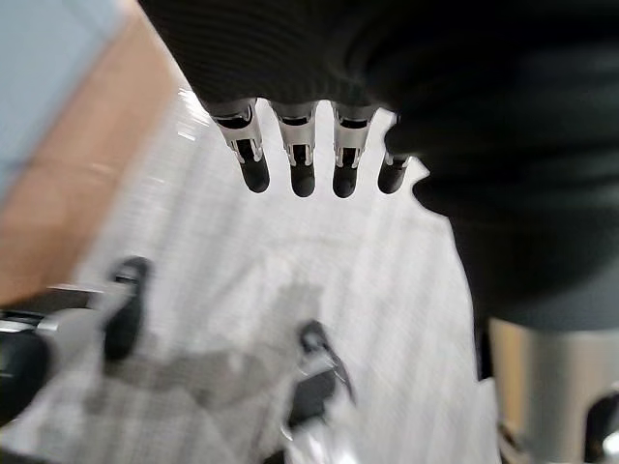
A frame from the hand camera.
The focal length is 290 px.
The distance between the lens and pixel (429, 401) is 53.9 cm.
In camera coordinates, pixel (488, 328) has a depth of 6.4 cm.
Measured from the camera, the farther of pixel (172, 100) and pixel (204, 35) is pixel (172, 100).
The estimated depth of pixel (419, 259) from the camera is 58.1 cm.
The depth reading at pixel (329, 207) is 58.5 cm.
